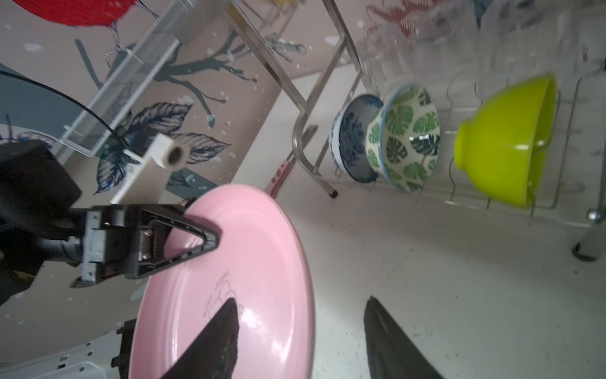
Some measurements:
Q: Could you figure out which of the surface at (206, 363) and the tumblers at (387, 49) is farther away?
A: tumblers at (387, 49)
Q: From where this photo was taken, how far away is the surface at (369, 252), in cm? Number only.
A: 33.3
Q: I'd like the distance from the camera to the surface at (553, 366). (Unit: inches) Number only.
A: 7.5
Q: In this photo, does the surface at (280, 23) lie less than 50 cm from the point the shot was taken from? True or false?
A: False
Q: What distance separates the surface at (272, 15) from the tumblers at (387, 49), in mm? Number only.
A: 479
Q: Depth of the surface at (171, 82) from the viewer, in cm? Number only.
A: 60.8
